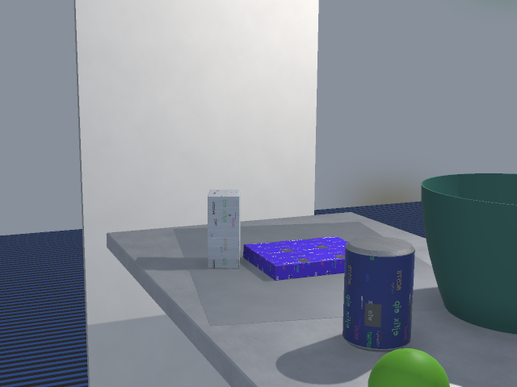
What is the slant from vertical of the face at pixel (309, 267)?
~0 deg
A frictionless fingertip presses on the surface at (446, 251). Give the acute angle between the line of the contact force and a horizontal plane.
~13 deg
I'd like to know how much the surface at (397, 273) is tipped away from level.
~90 deg
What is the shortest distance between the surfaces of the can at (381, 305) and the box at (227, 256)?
~28.2 cm
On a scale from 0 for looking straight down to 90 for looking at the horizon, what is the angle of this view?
~80 deg
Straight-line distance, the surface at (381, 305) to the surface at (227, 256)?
~36.0 cm
